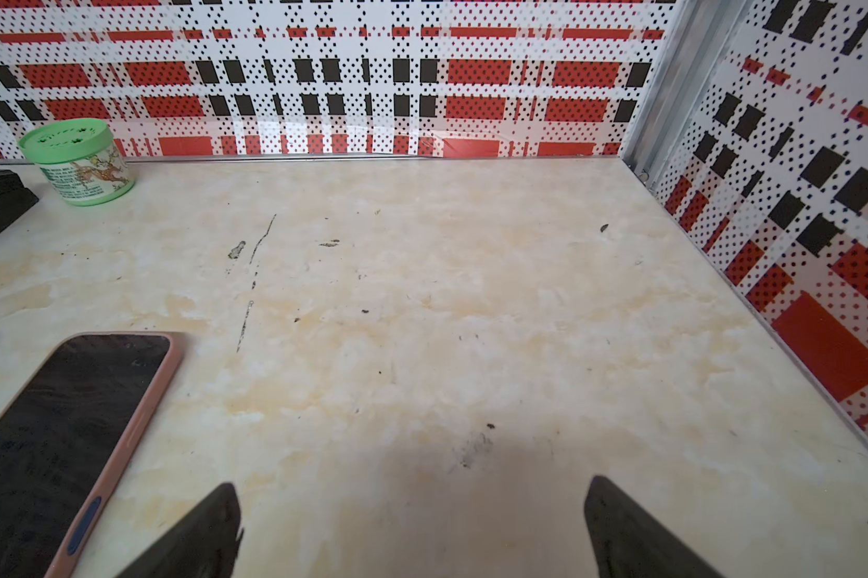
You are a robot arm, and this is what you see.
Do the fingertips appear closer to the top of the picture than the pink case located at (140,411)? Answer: No.
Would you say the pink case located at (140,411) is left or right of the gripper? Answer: With the gripper as reference, the pink case located at (140,411) sits to the left.
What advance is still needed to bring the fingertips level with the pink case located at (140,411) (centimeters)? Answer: Looking down the gripper's axis, the fingertips are behind the pink case located at (140,411) by 7.9 centimeters.
